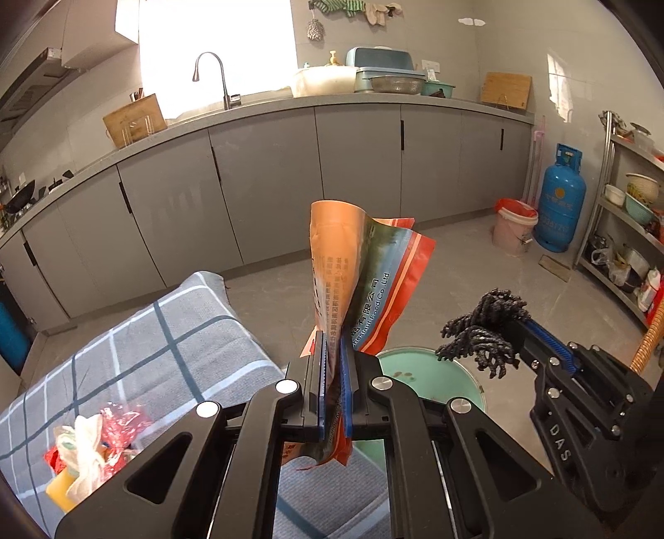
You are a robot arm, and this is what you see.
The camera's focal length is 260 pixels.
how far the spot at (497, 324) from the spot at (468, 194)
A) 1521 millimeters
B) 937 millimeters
A)
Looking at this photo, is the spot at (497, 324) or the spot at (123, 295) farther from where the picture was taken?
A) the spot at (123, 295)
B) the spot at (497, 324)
A)
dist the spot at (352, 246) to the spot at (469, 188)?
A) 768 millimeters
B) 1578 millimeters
B)
